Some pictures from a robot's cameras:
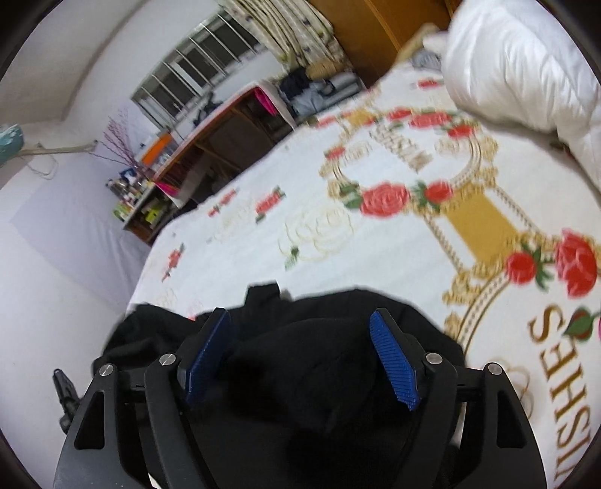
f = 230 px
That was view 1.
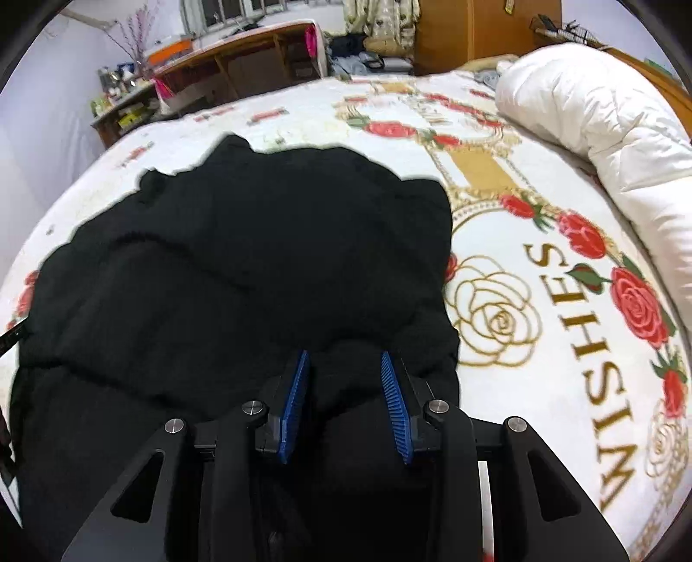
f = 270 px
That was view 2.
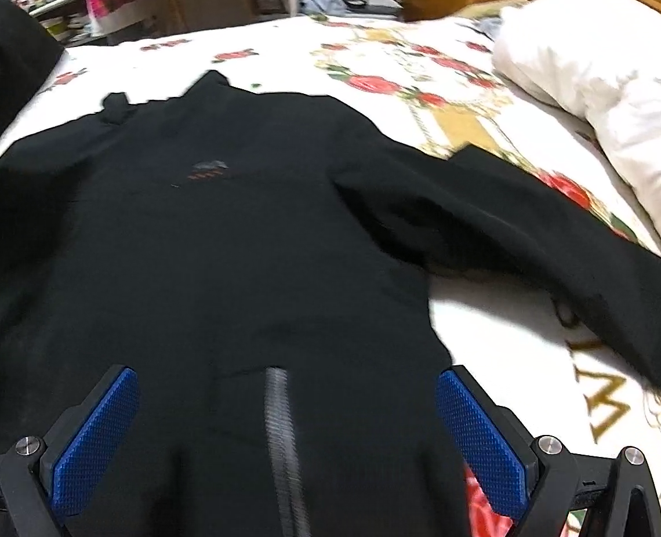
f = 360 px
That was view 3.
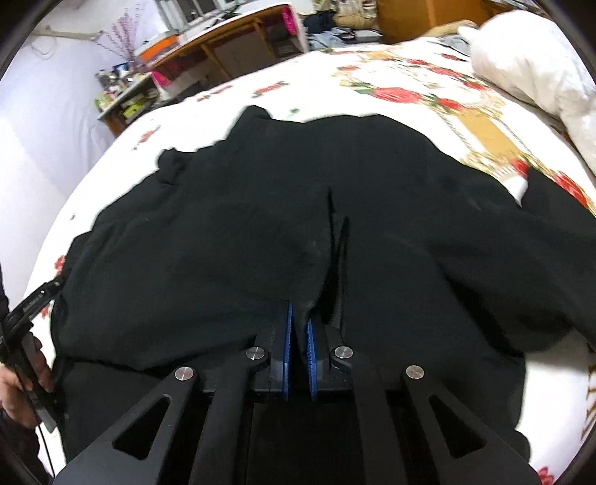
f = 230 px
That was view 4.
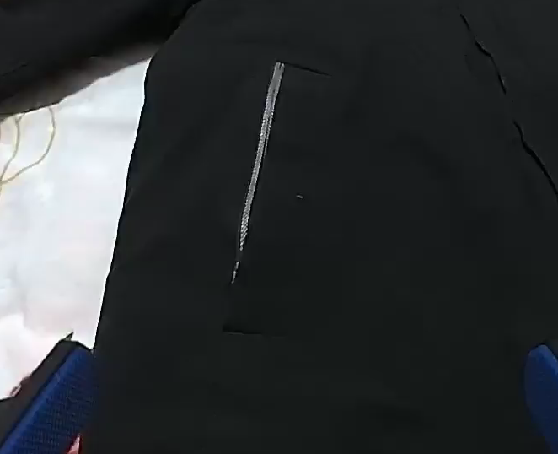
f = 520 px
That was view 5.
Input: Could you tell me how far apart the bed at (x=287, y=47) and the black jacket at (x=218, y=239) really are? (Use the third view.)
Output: About 68.0 centimetres.
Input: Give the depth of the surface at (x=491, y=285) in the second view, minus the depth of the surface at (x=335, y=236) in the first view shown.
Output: -20.8 centimetres.
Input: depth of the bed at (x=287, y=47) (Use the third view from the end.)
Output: About 70.7 centimetres.
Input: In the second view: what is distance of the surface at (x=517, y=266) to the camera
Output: About 20.8 centimetres.
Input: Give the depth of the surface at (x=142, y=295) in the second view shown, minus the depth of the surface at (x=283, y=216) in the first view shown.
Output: -41.9 centimetres.
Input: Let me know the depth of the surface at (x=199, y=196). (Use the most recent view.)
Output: About 26.8 centimetres.
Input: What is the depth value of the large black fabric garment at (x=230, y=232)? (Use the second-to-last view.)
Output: About 18.4 centimetres.
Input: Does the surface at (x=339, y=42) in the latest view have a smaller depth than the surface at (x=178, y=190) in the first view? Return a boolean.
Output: True
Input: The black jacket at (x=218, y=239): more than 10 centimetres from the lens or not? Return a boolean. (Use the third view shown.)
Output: True
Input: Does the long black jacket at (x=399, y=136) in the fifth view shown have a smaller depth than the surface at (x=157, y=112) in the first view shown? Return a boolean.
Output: True
